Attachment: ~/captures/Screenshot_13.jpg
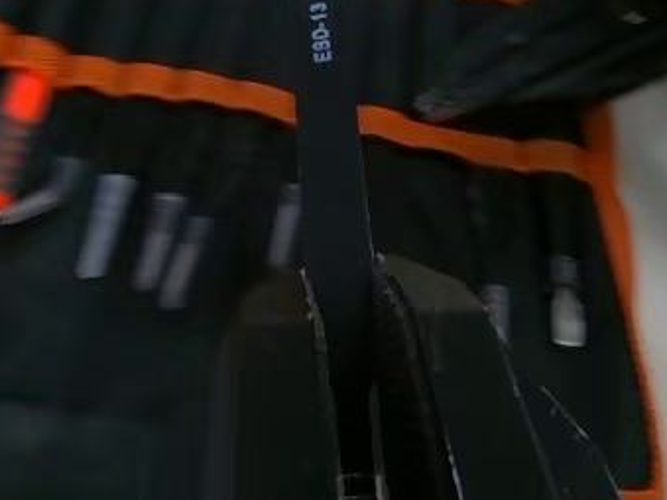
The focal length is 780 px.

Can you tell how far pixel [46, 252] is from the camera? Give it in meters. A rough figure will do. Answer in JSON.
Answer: {"answer_m": 0.17}
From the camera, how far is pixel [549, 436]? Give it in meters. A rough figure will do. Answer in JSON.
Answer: {"answer_m": 0.07}
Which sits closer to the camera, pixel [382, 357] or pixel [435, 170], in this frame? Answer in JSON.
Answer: {"answer": "pixel [382, 357]"}
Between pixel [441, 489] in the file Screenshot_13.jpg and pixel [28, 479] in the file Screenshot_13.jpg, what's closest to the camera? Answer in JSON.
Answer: {"answer": "pixel [441, 489] in the file Screenshot_13.jpg"}
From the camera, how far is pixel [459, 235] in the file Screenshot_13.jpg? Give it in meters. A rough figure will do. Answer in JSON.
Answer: {"answer_m": 0.20}
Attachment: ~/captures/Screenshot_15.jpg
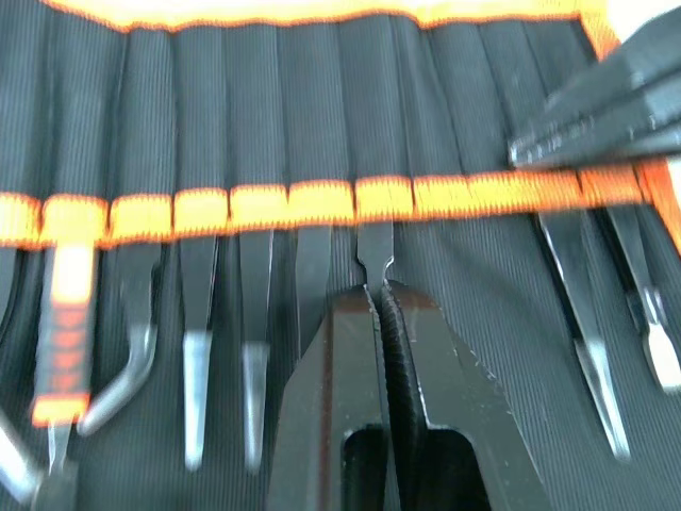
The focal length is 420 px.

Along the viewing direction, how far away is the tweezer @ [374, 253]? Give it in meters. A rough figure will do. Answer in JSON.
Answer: {"answer_m": 0.10}
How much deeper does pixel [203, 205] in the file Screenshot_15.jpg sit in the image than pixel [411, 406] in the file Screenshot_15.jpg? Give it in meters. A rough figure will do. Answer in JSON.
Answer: {"answer_m": 0.04}
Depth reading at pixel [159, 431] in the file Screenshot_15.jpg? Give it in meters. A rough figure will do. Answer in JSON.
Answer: {"answer_m": 0.09}
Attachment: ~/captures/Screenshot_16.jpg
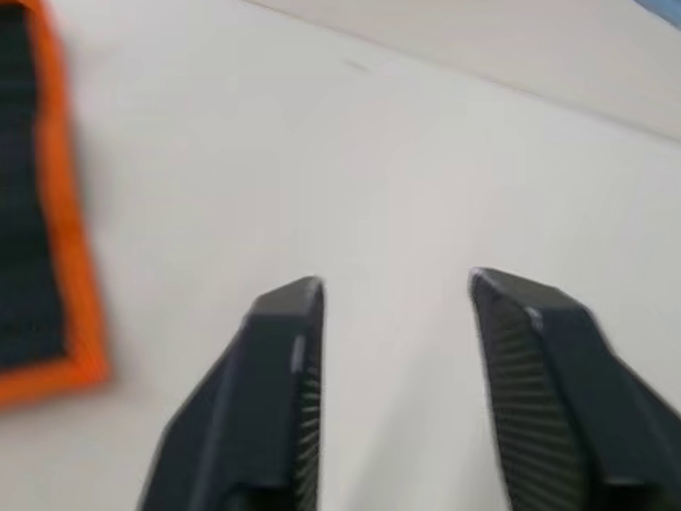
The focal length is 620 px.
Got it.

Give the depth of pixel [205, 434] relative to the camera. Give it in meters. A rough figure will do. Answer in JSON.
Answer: {"answer_m": 0.06}
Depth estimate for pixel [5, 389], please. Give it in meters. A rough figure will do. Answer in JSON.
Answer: {"answer_m": 0.15}
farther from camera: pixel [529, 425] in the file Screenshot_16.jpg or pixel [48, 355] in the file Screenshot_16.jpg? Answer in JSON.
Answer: {"answer": "pixel [48, 355] in the file Screenshot_16.jpg"}
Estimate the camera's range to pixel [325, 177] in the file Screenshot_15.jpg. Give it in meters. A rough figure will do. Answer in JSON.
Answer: {"answer_m": 0.11}
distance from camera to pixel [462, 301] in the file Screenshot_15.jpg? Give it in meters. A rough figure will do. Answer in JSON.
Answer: {"answer_m": 0.10}
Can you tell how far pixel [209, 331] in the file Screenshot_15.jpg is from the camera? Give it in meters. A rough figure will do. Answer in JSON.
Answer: {"answer_m": 0.10}
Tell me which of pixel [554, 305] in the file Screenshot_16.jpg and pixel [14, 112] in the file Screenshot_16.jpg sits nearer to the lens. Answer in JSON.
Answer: {"answer": "pixel [554, 305] in the file Screenshot_16.jpg"}
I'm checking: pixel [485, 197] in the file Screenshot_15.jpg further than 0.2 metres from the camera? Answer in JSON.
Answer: {"answer": false}
